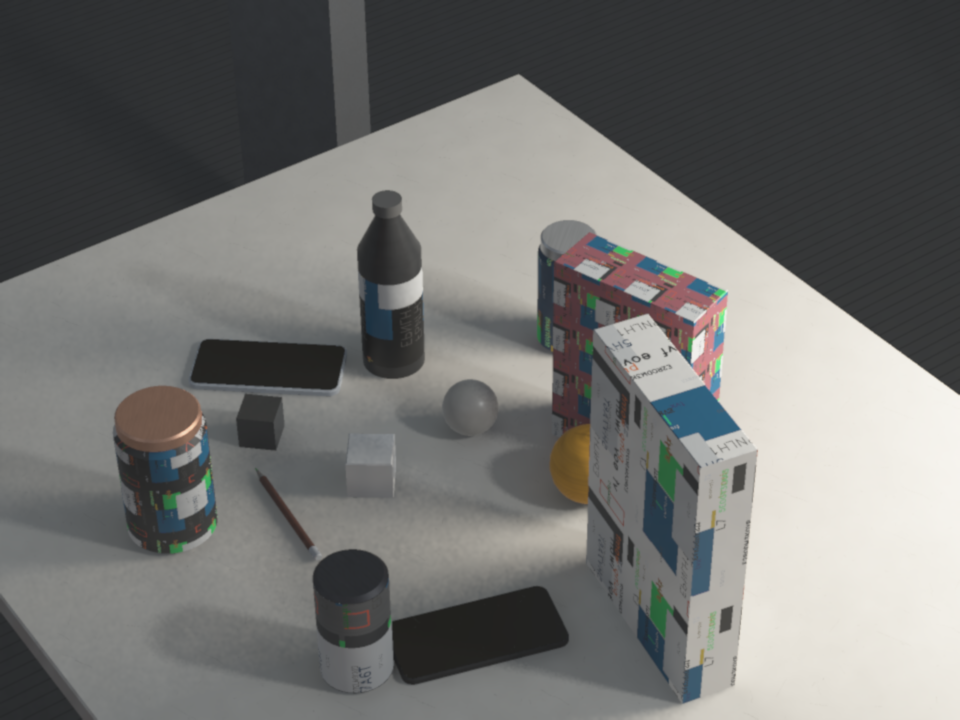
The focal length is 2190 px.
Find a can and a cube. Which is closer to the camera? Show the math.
Can: at (353, 620), depth ~ 188.3 cm
Cube: at (260, 422), depth ~ 217.3 cm
Depths: 188.3 < 217.3
Closer to the camera: can
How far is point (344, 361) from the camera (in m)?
2.290
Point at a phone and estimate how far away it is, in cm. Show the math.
Location: (268, 367)
Edge pixels: (193, 363), (343, 371)
Size in the image = sqrt((343 - 193)**2 + (371 - 363)**2) = 150 px
Physical size ~ 15.9 cm
Distance from the camera = focal length * physical size / size in the image = 2190 * 15.9 / 150 = 232.1 cm
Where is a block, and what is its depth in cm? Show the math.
Location: (371, 465)
Edge pixels: (370, 434), (370, 496)
Size in the image = 496 - 434 = 62 px
Physical size ~ 6.0 cm
Distance from the camera = focal length * physical size / size in the image = 2190 * 6.0 / 62 = 211.9 cm
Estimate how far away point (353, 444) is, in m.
2.134
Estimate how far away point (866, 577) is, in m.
2.053
